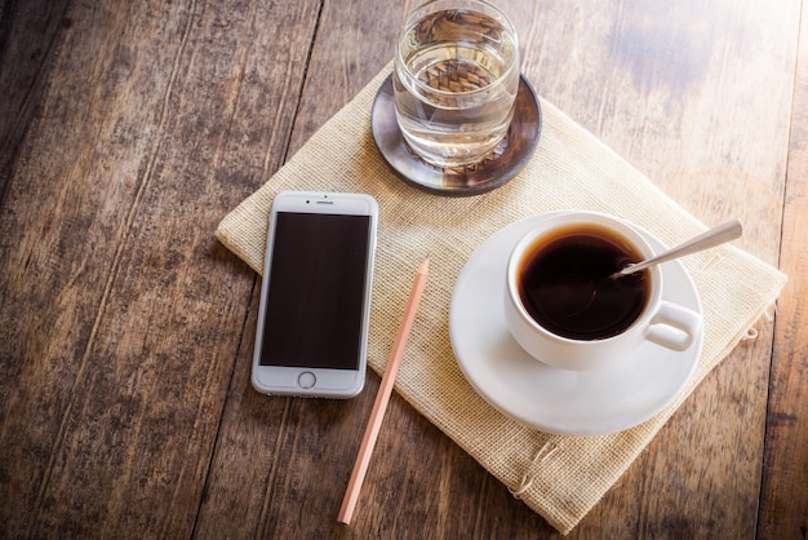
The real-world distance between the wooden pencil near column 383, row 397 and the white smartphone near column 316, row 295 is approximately 0.084m.
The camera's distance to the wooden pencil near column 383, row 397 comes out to 0.681m.
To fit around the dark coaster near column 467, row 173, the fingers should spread 0.105m.
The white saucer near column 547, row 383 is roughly 0.144m across.
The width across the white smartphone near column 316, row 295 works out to 0.070m.
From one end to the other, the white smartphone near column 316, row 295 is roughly 0.133m.
